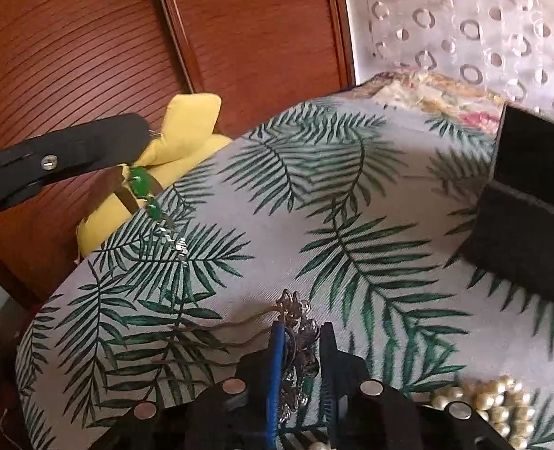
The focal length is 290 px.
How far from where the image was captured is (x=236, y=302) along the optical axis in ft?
0.520

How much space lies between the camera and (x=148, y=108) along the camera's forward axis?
690 mm

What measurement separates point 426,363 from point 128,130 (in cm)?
15.7

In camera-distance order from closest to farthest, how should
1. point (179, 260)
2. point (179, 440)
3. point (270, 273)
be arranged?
point (179, 440)
point (270, 273)
point (179, 260)

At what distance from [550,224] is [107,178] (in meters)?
0.557

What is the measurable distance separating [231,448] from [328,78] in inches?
50.13

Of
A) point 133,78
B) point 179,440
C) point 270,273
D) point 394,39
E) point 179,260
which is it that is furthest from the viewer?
point 394,39

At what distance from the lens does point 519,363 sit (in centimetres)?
8.8

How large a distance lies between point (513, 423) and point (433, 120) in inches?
11.18

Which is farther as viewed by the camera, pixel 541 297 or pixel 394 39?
pixel 394 39

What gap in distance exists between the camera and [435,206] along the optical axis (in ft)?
0.571

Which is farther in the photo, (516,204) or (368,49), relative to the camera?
(368,49)

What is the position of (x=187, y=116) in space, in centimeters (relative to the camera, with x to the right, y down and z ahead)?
(-16.7, -20.4, 49.3)

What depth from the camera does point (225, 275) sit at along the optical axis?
17.5 cm

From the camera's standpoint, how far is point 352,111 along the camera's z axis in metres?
0.308

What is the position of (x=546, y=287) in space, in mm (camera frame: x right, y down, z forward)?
(142, 28, 100)

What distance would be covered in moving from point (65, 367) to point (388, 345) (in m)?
0.218

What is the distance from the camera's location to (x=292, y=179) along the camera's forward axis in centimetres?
23.2

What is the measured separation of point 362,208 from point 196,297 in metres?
0.122

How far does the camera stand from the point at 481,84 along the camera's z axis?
137.9cm

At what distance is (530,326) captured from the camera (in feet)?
0.323

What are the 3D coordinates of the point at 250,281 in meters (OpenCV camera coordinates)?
(-0.016, 0.033, 0.167)

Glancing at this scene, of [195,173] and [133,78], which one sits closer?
[195,173]
